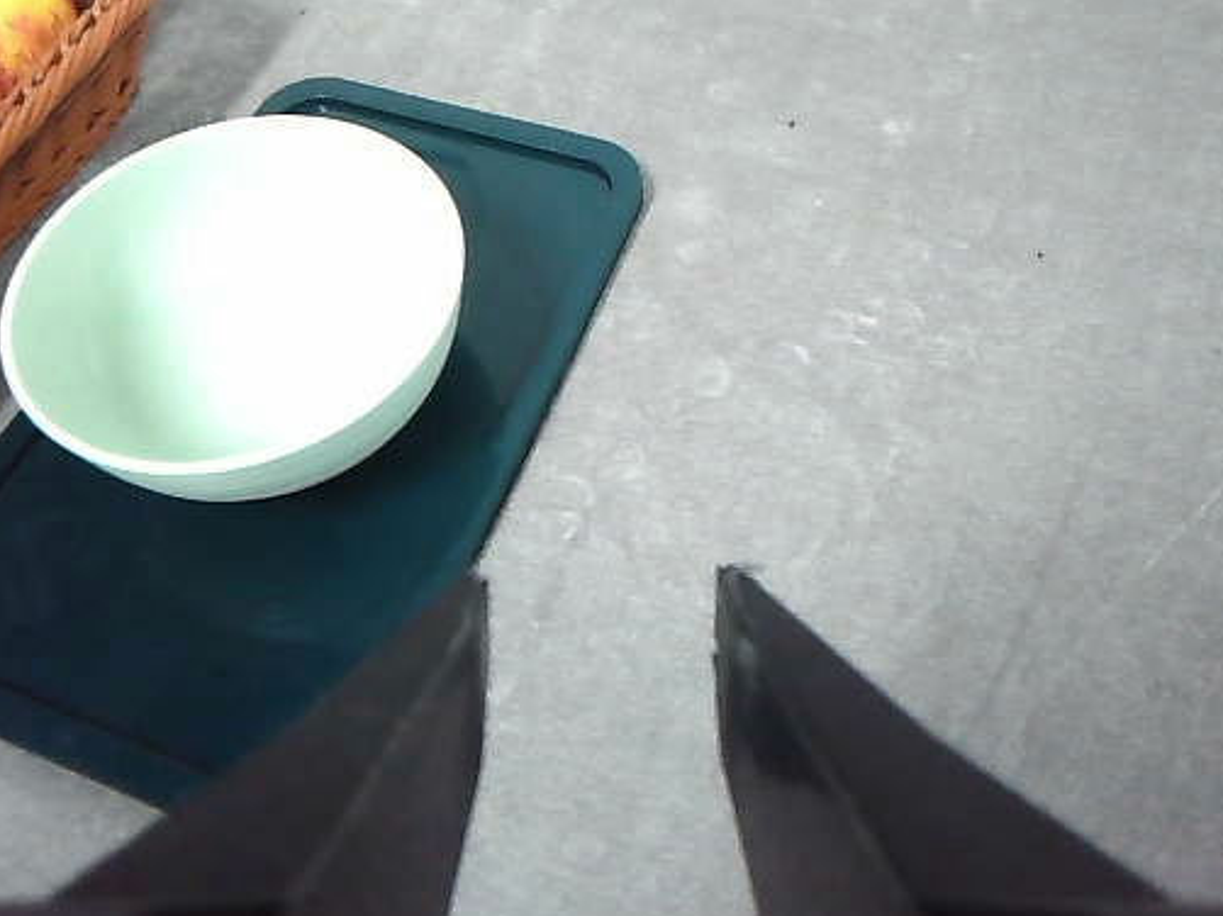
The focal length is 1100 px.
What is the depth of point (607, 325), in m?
0.386
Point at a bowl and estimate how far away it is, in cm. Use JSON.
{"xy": [227, 320], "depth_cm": 37.1}
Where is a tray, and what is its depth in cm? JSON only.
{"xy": [130, 632], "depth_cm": 32.4}
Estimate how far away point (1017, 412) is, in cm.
35.7
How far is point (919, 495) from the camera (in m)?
0.342
